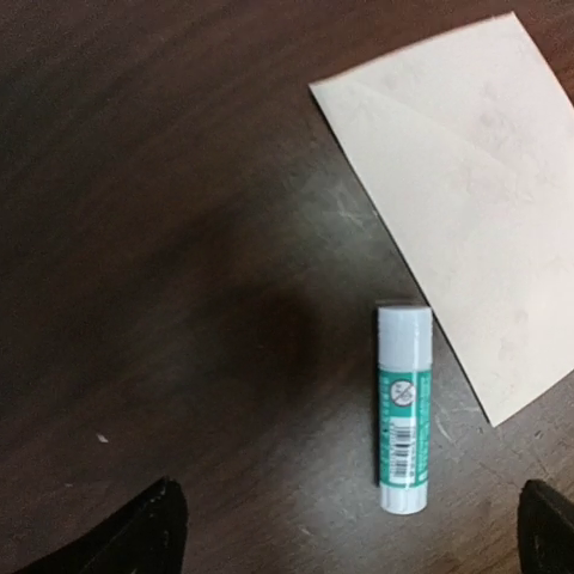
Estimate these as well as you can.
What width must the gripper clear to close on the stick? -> 1.9 centimetres
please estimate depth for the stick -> 14.4 centimetres
